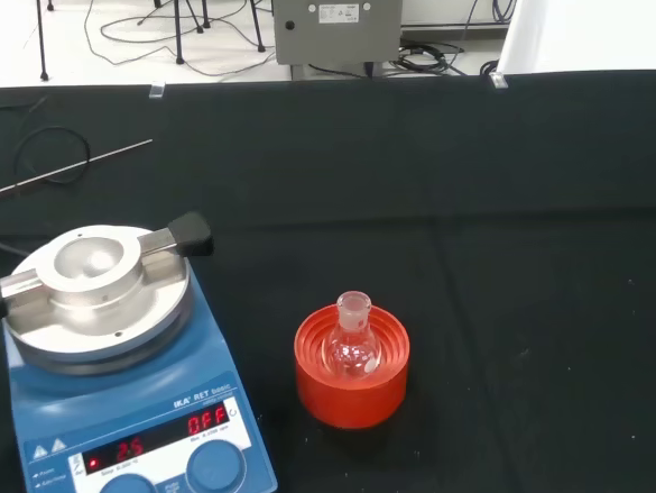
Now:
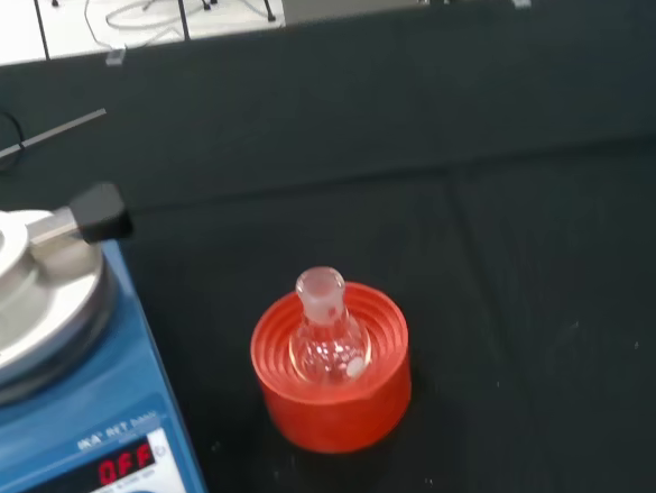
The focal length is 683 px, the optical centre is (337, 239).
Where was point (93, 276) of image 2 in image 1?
[183, 282]
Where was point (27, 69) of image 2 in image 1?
[82, 93]
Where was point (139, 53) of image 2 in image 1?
[176, 90]
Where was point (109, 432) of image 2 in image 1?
[195, 397]
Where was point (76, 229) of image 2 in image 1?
[175, 246]
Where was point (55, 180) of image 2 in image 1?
[115, 197]
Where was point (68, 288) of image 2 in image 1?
[166, 289]
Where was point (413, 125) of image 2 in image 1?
[410, 182]
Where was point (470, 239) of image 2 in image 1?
[453, 279]
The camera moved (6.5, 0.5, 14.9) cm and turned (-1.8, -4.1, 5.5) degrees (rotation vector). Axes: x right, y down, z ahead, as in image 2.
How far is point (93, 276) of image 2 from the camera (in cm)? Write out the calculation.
Same point in image 1: (183, 282)
Lens distortion: small
Corrected for the turn = (183, 282) rotated by (1.8, 4.1, -5.5) degrees = (237, 272)
Parallax in x = 237 − 93 = 144 px
Pixels from centre = 237 − 337 = -100 px
Depth = (focal length × move right − pixels from centre × move ahead) / parallax = (683 × 6.5 − (-100) × 14.9) / 144 = (4439.5 − (-1490)) / 144 = 5929.5 / 144 = 41.2 cm
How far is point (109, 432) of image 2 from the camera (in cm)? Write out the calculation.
Same point in image 1: (195, 397)
Lens distortion: small
Corrected for the turn = (195, 397) rotated by (1.8, 4.1, -5.5) degrees = (260, 383)
Parallax in x = 260 − 109 = 151 px
Pixels from centre = 260 − 337 = -77 px
Depth = (focal length × move right − pixels from centre × move ahead) / parallax = (683 × 6.5 − (-77) × 14.9) / 151 = (4439.5 − (-1147.3)) / 151 = 5586.8 / 151 = 37.0 cm
